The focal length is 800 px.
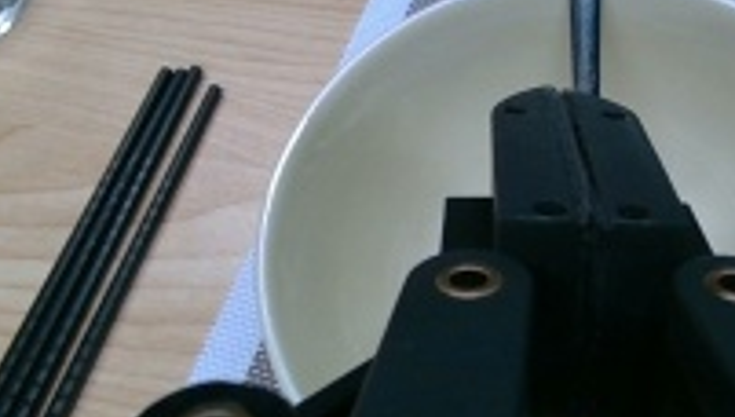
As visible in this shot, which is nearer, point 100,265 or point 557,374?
point 557,374

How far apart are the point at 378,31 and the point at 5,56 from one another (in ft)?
0.435

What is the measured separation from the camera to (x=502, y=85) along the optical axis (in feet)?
0.601

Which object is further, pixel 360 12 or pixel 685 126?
pixel 360 12

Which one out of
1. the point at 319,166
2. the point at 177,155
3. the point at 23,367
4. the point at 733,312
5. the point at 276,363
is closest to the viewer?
the point at 733,312

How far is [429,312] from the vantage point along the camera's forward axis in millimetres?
69

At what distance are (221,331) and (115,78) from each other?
10.4 centimetres

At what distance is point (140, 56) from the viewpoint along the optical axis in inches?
11.12

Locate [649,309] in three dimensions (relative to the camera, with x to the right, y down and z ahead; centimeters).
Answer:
(2.8, 1.0, 7.8)

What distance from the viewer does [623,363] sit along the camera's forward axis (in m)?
0.080

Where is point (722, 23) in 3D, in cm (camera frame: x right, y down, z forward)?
(7.6, -4.0, 15.9)

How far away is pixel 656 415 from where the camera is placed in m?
0.080

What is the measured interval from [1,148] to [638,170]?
0.239 meters

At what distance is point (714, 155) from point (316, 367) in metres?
0.105

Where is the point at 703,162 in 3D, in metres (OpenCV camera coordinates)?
(0.082, -0.011, 0.184)

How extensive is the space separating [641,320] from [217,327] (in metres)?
0.163

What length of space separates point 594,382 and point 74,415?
0.575 feet

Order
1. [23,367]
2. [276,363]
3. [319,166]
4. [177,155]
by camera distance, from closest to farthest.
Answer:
[276,363], [319,166], [23,367], [177,155]

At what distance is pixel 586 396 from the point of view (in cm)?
8.2

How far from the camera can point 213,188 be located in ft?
0.815

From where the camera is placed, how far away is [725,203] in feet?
0.601

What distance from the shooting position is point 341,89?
168 millimetres

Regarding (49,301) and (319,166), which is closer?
(319,166)
